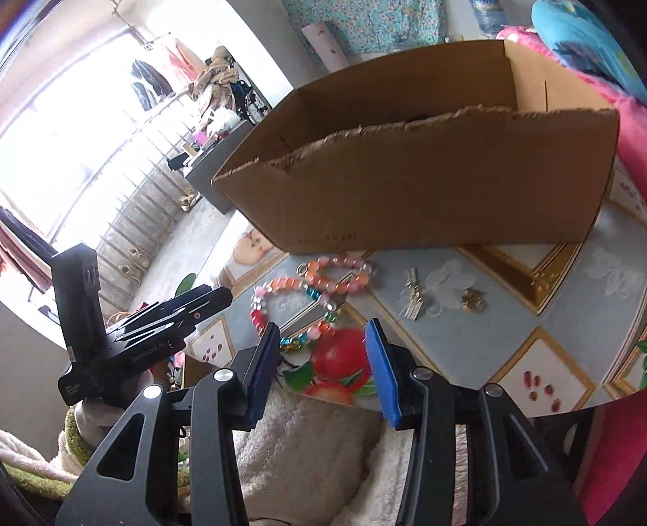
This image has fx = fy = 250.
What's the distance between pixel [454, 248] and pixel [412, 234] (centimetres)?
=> 4.3 centimetres
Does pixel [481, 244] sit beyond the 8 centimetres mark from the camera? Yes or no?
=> yes
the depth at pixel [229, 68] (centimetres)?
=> 150.7 centimetres
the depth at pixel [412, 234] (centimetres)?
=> 17.0 centimetres
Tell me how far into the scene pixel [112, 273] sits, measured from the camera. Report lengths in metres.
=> 1.741 metres
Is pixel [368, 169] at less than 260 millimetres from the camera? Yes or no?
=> yes
